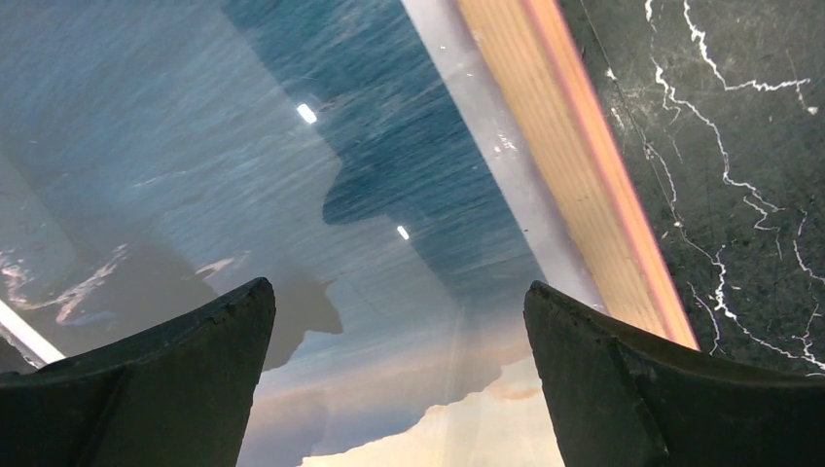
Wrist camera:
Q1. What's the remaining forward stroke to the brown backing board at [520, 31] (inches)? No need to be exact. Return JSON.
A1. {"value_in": 2}

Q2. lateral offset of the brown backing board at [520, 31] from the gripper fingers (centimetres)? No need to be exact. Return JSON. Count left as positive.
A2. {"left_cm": -4}

